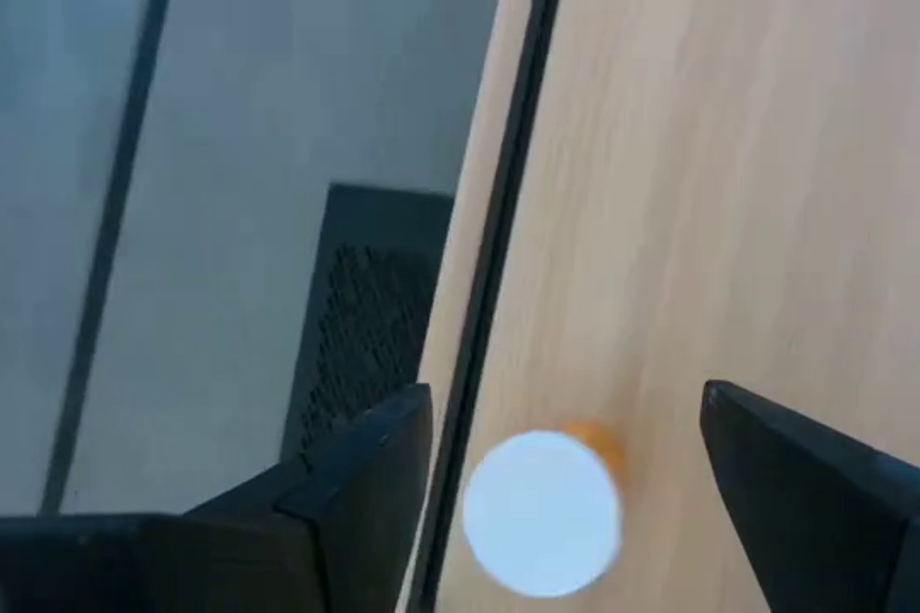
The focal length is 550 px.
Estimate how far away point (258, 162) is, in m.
1.362
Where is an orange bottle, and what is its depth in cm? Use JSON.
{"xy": [546, 508], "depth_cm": 15.6}
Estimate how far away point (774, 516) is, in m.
0.082
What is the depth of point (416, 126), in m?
1.248
